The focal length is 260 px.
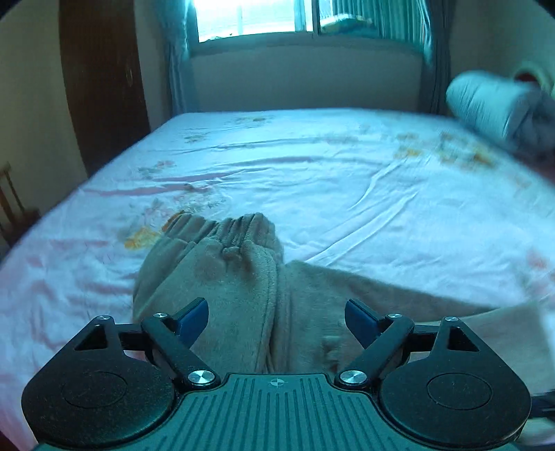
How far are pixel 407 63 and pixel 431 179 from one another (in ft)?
4.691

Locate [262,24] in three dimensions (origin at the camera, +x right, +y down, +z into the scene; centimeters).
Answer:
(-10.2, -149.2, 132.9)

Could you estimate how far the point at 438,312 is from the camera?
0.232m

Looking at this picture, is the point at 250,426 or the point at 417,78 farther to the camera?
the point at 417,78

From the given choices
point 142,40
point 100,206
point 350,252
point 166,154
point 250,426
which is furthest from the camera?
point 142,40

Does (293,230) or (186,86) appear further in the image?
(186,86)

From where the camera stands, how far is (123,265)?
354 millimetres

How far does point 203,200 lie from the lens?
485 mm

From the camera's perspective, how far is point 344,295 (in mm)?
257

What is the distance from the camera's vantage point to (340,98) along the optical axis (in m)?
1.481

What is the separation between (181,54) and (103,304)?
1615mm

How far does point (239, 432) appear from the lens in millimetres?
43

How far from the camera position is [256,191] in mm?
490

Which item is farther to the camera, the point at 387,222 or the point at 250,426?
the point at 387,222

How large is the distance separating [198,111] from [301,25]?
0.943 meters

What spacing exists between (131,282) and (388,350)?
348mm

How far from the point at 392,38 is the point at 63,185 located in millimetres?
2847

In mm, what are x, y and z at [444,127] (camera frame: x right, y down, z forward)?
(769, -519, 927)

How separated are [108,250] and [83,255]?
0.056 m

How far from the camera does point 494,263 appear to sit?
0.960ft

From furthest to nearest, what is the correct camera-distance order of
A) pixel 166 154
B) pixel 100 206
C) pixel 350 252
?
pixel 166 154
pixel 100 206
pixel 350 252

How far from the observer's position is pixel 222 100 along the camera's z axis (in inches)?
60.49

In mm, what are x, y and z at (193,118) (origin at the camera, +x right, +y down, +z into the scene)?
(-401, -581, 1098)
